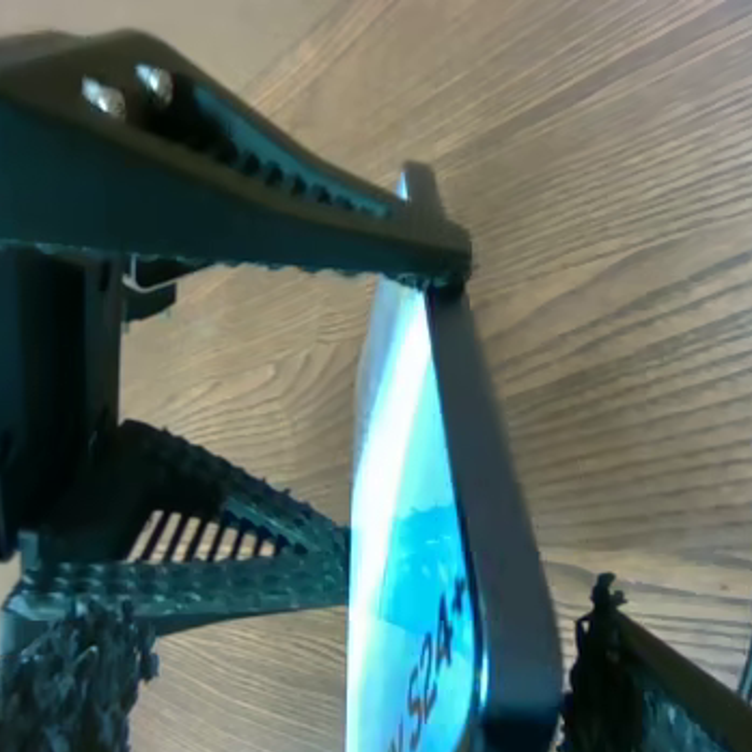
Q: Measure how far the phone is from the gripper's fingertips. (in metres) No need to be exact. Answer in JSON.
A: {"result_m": 0.03}
